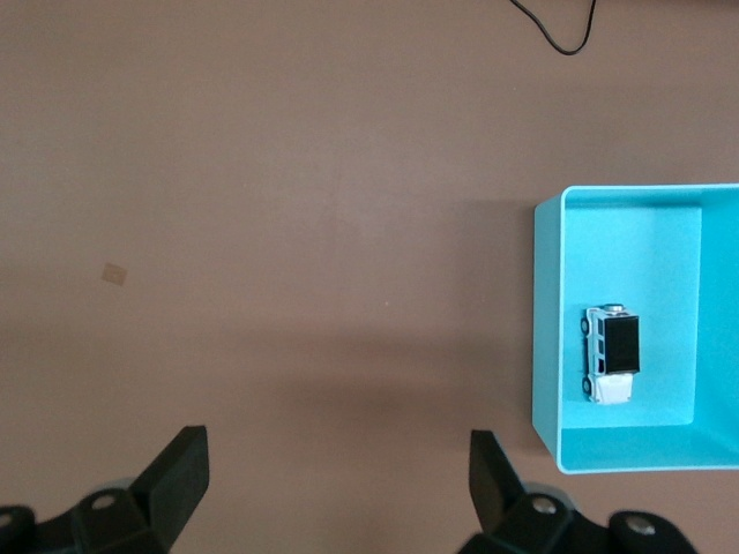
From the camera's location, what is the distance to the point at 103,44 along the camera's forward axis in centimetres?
55.4

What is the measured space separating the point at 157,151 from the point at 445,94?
372 millimetres

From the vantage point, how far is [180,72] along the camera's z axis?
55.7 cm

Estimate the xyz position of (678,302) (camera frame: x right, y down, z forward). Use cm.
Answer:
(40.7, 3.2, 58.9)

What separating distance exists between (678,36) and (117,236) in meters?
0.761

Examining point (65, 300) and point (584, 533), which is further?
point (65, 300)

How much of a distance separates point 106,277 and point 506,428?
560mm

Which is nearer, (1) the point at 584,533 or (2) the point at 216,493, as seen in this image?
(1) the point at 584,533

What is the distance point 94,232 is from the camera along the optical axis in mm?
569

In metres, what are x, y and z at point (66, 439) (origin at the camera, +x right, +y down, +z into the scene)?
(-0.405, 0.212, 0.585)

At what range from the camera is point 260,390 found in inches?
23.05

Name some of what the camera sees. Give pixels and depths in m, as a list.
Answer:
- bin wall (546, 335): 0.535 m

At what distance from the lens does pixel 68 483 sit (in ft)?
1.933

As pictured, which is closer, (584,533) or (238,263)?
(584,533)

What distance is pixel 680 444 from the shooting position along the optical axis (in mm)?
545

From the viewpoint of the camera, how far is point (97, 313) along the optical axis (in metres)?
0.575

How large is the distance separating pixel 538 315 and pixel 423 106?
0.991 feet

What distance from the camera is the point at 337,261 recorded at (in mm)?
576
